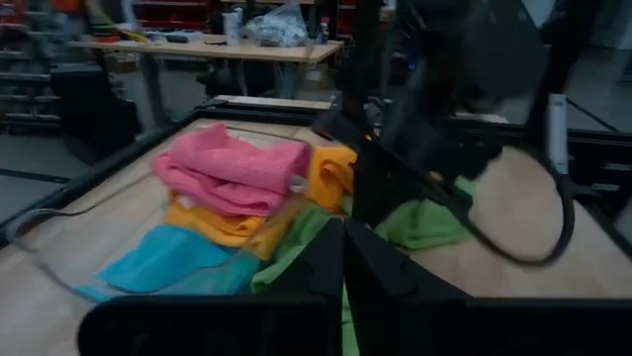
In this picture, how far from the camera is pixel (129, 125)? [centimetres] That's 226.2 centimetres.
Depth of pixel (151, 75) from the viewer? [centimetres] 250.0 centimetres, roughly.
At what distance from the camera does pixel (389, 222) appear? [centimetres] I'd estimate 37.5 centimetres.
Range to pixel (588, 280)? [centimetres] Somewhere near 34.3 centimetres.
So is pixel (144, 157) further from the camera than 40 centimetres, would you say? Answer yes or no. Yes
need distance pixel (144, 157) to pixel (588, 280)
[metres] Looks like 0.664 metres.
